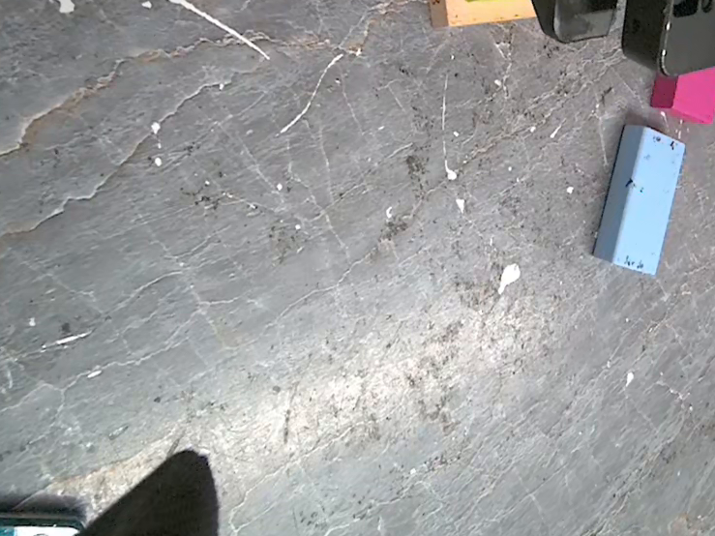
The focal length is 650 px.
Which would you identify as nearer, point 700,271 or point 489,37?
point 489,37

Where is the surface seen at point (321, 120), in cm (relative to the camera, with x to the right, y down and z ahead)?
(-1.2, -4.9, 23.6)

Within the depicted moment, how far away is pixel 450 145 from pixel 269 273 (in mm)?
78

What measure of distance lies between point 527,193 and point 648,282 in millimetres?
88

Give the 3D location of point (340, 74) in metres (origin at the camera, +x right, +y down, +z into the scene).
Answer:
(-0.006, -0.065, 0.234)

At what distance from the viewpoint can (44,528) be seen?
231 mm

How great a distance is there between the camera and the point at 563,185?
27.7 cm

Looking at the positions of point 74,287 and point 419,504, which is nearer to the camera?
point 74,287

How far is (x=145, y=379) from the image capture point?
238 millimetres

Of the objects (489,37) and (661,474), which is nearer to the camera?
(489,37)

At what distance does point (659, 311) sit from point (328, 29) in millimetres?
207

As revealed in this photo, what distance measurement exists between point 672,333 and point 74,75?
0.277 metres

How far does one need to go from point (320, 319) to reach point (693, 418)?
214 mm

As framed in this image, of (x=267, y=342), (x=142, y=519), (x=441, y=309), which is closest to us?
(x=142, y=519)

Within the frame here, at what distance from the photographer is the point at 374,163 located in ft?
0.806

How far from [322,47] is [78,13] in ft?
0.231

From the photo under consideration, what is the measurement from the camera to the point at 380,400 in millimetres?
267

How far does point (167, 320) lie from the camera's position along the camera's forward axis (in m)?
0.235

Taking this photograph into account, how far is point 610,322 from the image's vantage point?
0.302 metres

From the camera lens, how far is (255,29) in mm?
222

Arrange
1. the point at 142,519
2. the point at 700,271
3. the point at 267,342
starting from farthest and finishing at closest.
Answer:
the point at 700,271 > the point at 267,342 > the point at 142,519

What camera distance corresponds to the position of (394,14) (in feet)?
0.772

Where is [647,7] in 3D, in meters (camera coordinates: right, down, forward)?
(0.063, -0.053, 0.127)
